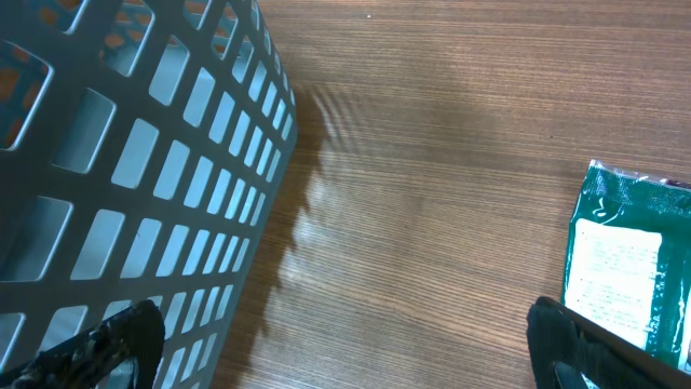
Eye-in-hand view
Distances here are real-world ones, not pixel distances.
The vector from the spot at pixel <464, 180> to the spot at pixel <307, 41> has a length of 8.5 in.
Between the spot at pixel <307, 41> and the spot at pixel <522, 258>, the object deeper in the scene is the spot at pixel <307, 41>.
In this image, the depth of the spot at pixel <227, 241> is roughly 9.3 in.
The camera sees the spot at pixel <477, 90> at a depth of 12.3 in.
